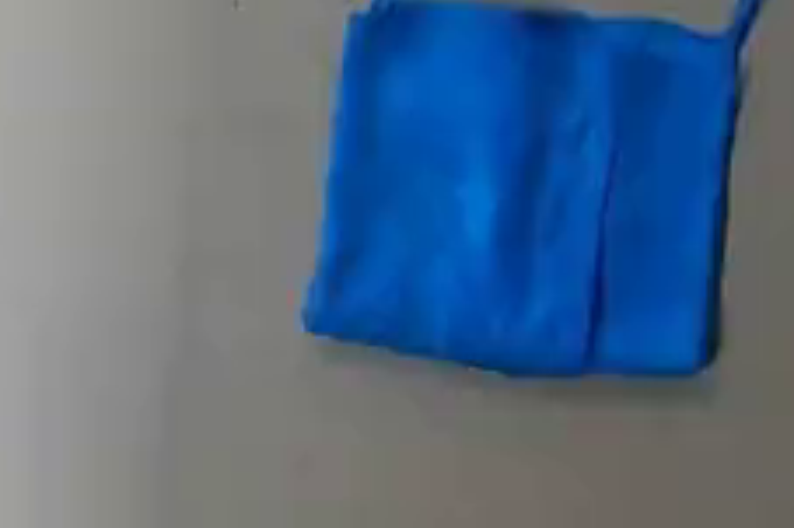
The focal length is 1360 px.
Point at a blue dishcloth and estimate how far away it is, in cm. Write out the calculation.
Location: (533, 159)
Edges: (336, 104), (727, 164)
Apparent span = sqrt((727 - 336)**2 + (164 - 104)**2) = 396 px
Real span ~ 16.7 cm
Distance from the camera = focal length * real span / apparent span = 1360 * 16.7 / 396 = 57.4 cm
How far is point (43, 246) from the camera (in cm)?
58.9
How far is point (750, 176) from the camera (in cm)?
57.6
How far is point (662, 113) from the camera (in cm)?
57.0
